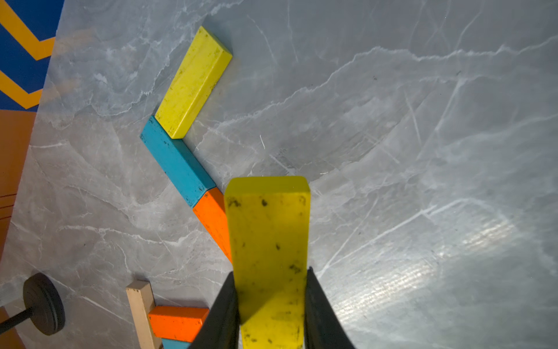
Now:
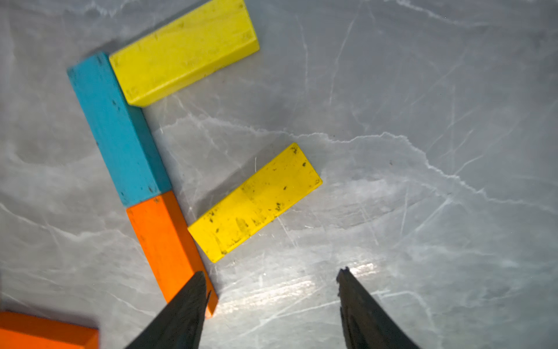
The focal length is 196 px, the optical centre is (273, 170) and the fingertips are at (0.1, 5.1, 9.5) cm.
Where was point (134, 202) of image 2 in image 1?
[195, 202]
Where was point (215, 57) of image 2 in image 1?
[204, 79]
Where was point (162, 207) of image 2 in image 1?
[211, 199]
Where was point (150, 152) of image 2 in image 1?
[193, 164]
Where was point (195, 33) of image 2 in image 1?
[189, 71]
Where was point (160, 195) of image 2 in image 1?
[207, 191]
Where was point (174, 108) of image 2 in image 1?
[199, 129]
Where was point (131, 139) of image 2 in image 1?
[179, 160]
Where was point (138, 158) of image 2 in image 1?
[187, 170]
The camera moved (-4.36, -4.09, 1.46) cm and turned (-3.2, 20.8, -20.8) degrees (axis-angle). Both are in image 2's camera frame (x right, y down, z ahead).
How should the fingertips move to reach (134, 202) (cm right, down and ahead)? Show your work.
Match in image 1: (195, 202)
Lens distortion: small
Corrected for the turn = (195, 202) rotated by (3.2, -20.8, 20.8) degrees = (89, 145)
Shift in y = 145 - 202 = -57 px
Pixels from centre = 145 - 170 = -25 px
Depth = (focal length × move down - pixels from centre × move ahead) / shift = (196 × (-4.09) - (-25) × 1.46) / (-57) = (-801.64 - (-36.5)) / (-57) = -765.14 / (-57) = 13.4 cm
Right of the camera = (x - centre x) × depth / focal length = (134 - 273) × 13.4 / 196 = -9.5 cm
Down from the camera = (y - centre y) × depth / focal length = (202 - 170) × 13.4 / 196 = 2.2 cm
From the fingertips = (right, down, depth) - fingertips = (-9.5, 2.2, 13.4) - (0.1, 5.1, 9.5) = (-9.6, -2.9, 3.9) cm
Would closing now pinch that exact spot? no
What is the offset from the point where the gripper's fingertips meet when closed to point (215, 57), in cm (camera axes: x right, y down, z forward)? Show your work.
Match in image 1: (204, 79)
Lens distortion: small
Corrected for the turn = (204, 79) rotated by (3.2, -20.8, 20.8) degrees = (158, 9)
Shift in x = 158 - 215 = -57 px
Pixels from centre = 158 - 273 = -115 px
Depth = (focal length × move right - pixels from centre × move ahead) / shift = (196 × (-4.36) - (-115) × 1.46) / (-57) = (-854.56 - (-167.9)) / (-57) = -686.66 / (-57) = 12.0 cm
Right of the camera ≈ -3.6 cm
Down from the camera ≈ -6.4 cm
From the fingertips = (right, down, depth) - fingertips = (-3.6, -6.4, 12.0) - (0.1, 5.1, 9.5) = (-3.7, -11.5, 2.5) cm
Would closing now pinch that exact spot? no
